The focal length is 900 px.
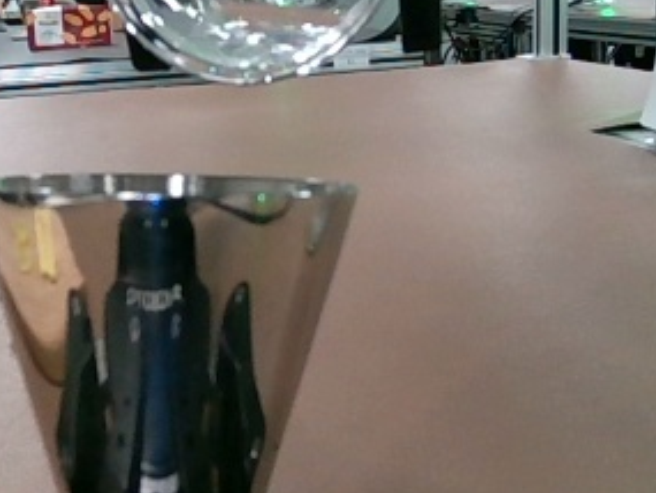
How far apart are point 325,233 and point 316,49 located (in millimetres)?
135

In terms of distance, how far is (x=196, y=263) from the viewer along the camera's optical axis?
9.7 cm

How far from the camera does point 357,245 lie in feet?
1.692

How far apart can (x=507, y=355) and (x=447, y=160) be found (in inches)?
15.01

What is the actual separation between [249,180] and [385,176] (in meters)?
0.587

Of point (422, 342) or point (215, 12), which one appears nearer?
point (215, 12)

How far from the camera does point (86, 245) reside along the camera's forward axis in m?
0.096

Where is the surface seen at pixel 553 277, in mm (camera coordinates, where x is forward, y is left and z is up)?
(455, -110, -14)

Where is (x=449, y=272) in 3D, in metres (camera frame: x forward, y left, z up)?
(0.463, -0.060, -0.012)

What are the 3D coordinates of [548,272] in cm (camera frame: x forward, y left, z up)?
(45.9, -10.8, -1.2)

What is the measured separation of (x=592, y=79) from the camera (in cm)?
115.5

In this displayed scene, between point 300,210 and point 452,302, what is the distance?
1.069 ft

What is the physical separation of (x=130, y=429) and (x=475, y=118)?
842 mm

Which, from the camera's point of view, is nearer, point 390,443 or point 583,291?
point 390,443

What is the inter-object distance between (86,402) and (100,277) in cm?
1.5

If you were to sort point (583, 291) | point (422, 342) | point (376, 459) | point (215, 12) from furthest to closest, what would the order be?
point (583, 291) > point (422, 342) > point (376, 459) > point (215, 12)

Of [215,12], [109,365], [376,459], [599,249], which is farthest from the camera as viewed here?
[599,249]

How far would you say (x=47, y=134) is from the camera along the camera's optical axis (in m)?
0.925

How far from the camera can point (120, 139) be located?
873 millimetres

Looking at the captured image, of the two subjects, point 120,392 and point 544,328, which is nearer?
point 120,392

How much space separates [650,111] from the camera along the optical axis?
754 mm

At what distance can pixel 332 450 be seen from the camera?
30.0 centimetres

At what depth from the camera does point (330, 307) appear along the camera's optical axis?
424 mm
